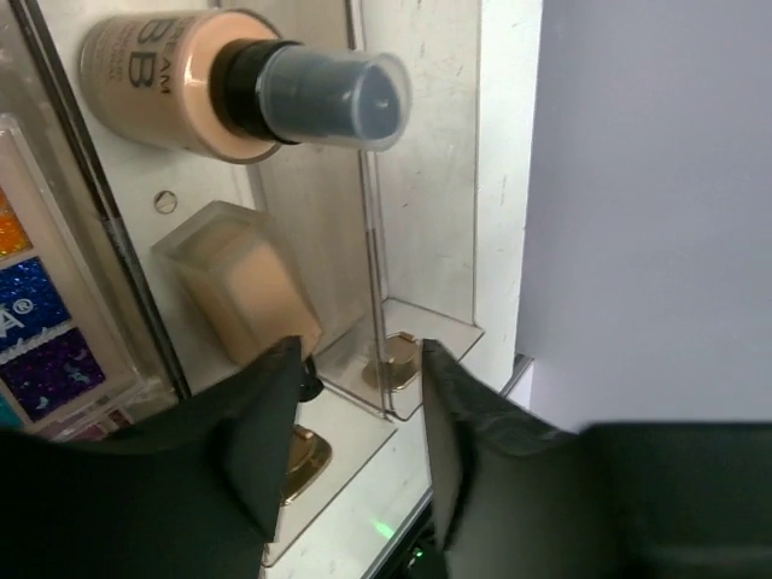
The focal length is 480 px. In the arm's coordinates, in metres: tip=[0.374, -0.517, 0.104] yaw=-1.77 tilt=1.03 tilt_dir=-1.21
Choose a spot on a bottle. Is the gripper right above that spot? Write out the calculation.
Bottle: at (208, 83)
Going straight down, the gripper lands at: (258, 309)
Gap right in the image ≈ -0.029 m
Gap up in the image ≈ 0.076 m
Image right, in the arm's axes = (cos(yaw), sin(yaw)) = (cos(-1.77), sin(-1.77)) = (-0.198, -0.980)
Image up, in the arm's axes = (-sin(yaw), cos(yaw)) = (0.980, -0.198)
Move = gap right × image right + gap up × image up = -0.029 × (-0.198, -0.980) + 0.076 × (0.980, -0.198) = (0.080, 0.013) m
New position = tip + move = (0.374, -0.517) + (0.080, 0.013) = (0.454, -0.504) m
Length of the move = √(0.080² + 0.013²) = 0.081 m
Lined up (within 0.02 m)? 0.081 ≥ 0.02, so no
